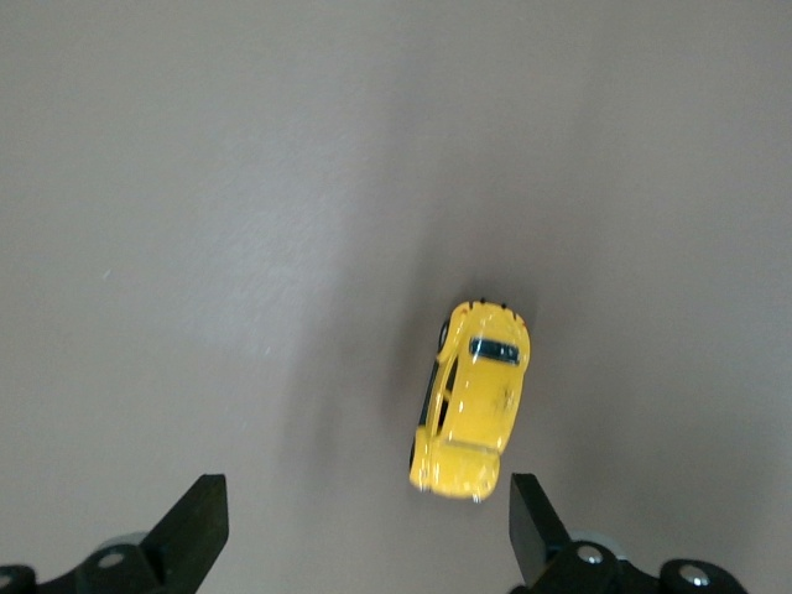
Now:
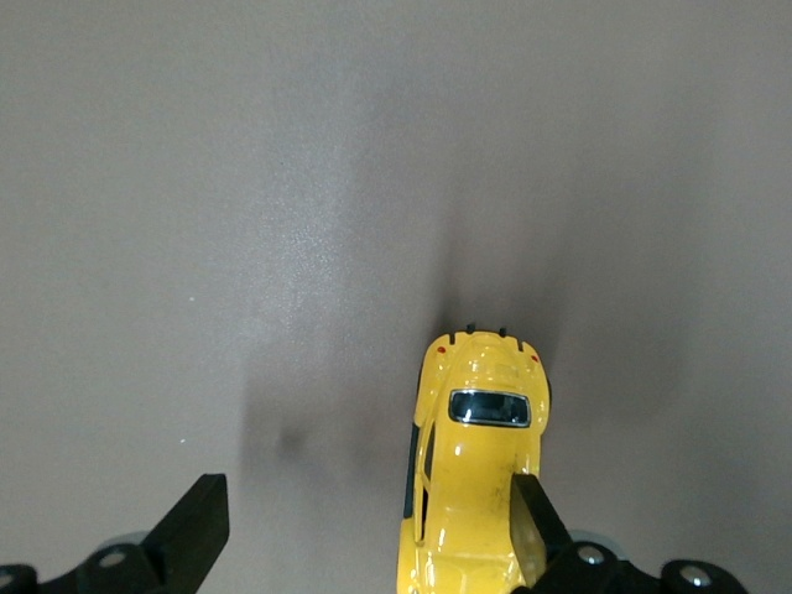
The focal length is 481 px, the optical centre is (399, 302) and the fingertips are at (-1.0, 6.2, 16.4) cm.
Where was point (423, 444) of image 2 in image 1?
[447, 371]
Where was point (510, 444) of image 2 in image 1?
[505, 375]
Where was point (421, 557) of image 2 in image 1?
[432, 446]
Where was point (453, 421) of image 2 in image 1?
[470, 357]
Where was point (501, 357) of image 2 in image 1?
[502, 320]
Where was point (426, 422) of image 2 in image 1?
[449, 357]
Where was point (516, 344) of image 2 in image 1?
[512, 314]
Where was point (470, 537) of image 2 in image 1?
[472, 433]
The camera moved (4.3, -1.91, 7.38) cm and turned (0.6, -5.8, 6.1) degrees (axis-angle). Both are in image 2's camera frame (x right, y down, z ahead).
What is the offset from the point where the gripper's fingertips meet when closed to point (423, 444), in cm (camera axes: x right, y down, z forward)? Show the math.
Same point in image 1: (447, 371)
Lens distortion: small
Without the rotation = (447, 371) rotated by (-0.6, 5.8, -6.1) degrees = (504, 369)
Disparity in x = 504 - 423 = 81 px
Pixels from centre = 504 - 399 = 105 px
Depth = (focal length · move right - pixels from centre · move ahead) / disparity = (481 · 4.3 - 105 · 7.38) / 81 = (2068.3 - 774.9) / 81 = 1293.4 / 81 = 16.0 cm
Right of the camera = (x - centre x) · depth / focal length = (423 - 399) · 16.0 / 481 = 0.8 cm
Down from the camera = (y - centre y) · depth / focal length = (444 - 302) · 16.0 / 481 = 4.7 cm
From the fingertips = (right, down, depth) - fingertips = (0.8, 4.7, 16.0) - (-1.0, 6.2, 16.4) = (1.8, -1.5, -0.4) cm
Is that point where the fingertips would close? maybe
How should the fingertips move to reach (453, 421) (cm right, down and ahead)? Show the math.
Same point in image 1: (470, 357)
Lens distortion: small
Without the rotation = (470, 357) rotated by (-0.6, 5.8, -6.1) degrees = (527, 353)
Disparity in x = 527 - 453 = 74 px
Pixels from centre = 527 - 399 = 128 px
Depth = (focal length · move right - pixels from centre · move ahead) / disparity = (481 · 4.3 - 128 · 7.38) / 74 = (2068.3 - 944.64) / 74 = 1123.66 / 74 = 15.2 cm
Right of the camera = (x - centre x) · depth / focal length = (453 - 399) · 15.2 / 481 = 1.7 cm
Down from the camera = (y - centre y) · depth / focal length = (421 - 302) · 15.2 / 481 = 3.8 cm
From the fingertips = (right, down, depth) - fingertips = (1.7, 3.8, 15.2) - (-1.0, 6.2, 16.4) = (2.7, -2.4, -1.2) cm
Is that point where the fingertips would close? no
